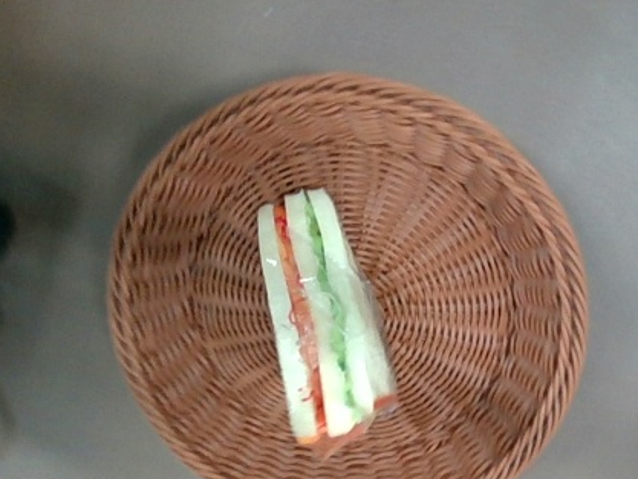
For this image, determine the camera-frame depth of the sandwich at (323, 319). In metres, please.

0.326 m

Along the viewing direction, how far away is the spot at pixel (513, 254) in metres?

0.364 m

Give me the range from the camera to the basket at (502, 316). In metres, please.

0.380 m

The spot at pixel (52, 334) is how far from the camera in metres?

0.460 m

